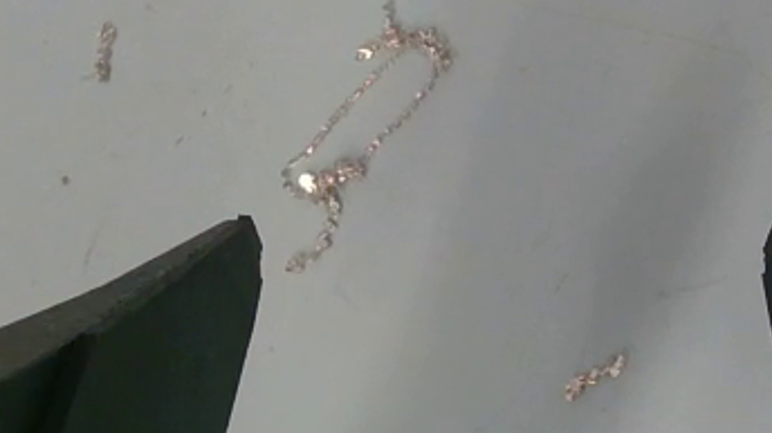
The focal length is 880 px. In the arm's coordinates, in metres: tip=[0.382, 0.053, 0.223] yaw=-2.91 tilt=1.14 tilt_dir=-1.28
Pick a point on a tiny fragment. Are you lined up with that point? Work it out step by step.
Tiny fragment: at (613, 369)
Going straight down, the gripper lands at: (591, 307)
Offset right in the picture ≈ 0.008 m
Offset up in the picture ≈ -0.023 m
Picture right, in the arm's axes = (cos(yaw), sin(yaw)) = (cos(-2.91), sin(-2.91)) = (-0.973, -0.230)
Picture up, in the arm's axes = (-sin(yaw), cos(yaw)) = (0.230, -0.973)
Move = offset right × picture right + offset up × picture up = 0.008 × (-0.973, -0.230) + (-0.023) × (0.230, -0.973) = (-0.013, 0.021) m
Goal = tip + move = (0.382, 0.053) + (-0.013, 0.021) = (0.369, 0.074) m
Distance to move = √((-0.013)² + 0.021²) = 0.025 m
Lined up (within 0.02 m)? 0.025 ≥ 0.02, so no
